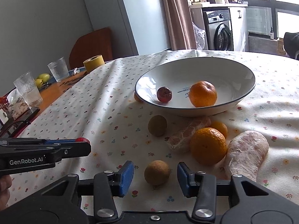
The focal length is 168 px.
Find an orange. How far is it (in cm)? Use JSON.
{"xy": [203, 93], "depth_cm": 22.5}
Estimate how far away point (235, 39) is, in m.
1.876
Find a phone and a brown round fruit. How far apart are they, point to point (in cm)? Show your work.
Phone: pixel (26, 118), depth: about 41.7 cm
Brown round fruit: pixel (157, 172), depth: about 16.3 cm
Difference across the image: about 41.3 cm
Depth difference = 41.7 - 16.3 = 25.4 cm
Distance = sqrt(difference across the image^2 + depth difference^2) = sqrt(41.3^2 + 25.4^2) = 48.5 cm
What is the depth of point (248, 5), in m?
1.872
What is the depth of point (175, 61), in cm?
35.2
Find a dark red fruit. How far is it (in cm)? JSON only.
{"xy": [164, 94], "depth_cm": 27.3}
